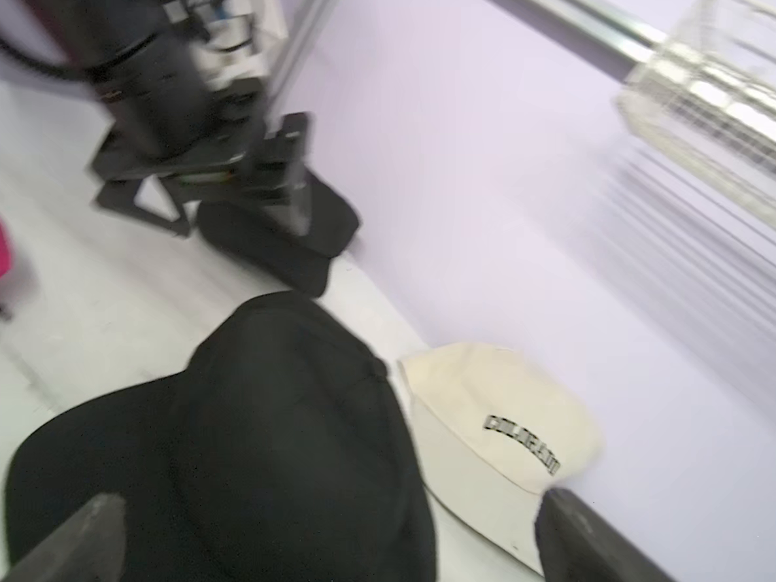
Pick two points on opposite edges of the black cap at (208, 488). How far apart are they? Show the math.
Actual size: about 20.8 cm
Edges: (5, 509), (417, 467)
Size in pixels = sqrt((417 - 5)^2 + (509 - 467)^2) = 414 px
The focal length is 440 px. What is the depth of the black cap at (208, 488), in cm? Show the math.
Distance from the camera = focal length * actual size / size in pixels = 440 * 20.8 / 414 = 22.1 cm
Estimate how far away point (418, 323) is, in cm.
62.4
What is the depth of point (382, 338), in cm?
53.3
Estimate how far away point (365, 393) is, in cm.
27.6
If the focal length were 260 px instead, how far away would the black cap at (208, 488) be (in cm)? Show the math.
Distance from the camera = focal length * actual size / size in pixels = 260 * 20.8 / 414 = 13.1 cm
